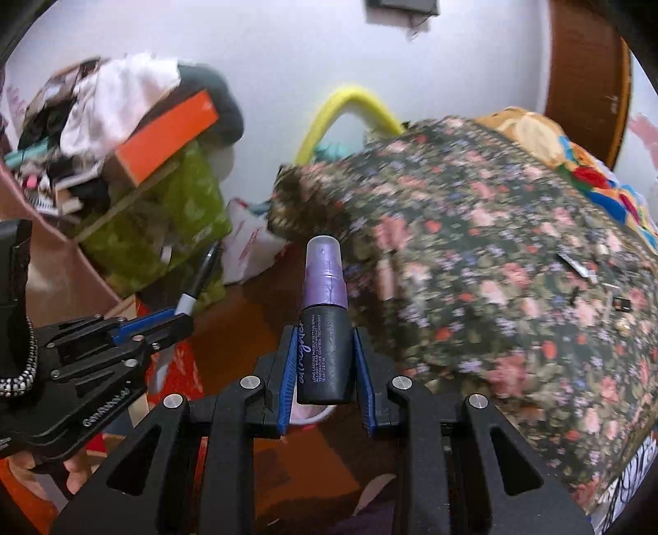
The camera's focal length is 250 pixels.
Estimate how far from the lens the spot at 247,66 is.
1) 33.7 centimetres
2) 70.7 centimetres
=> 2)
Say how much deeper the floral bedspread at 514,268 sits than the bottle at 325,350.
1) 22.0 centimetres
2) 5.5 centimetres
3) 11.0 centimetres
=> 1)
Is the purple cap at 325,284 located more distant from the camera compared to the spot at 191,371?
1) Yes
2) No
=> 2)
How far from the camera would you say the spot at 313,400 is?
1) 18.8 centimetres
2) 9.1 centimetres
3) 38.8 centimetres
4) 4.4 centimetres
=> 2)
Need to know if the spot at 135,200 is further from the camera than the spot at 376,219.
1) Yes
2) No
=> 1)
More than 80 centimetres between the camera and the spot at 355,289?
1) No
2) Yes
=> 1)
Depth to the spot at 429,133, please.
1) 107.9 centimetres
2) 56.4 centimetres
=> 2)
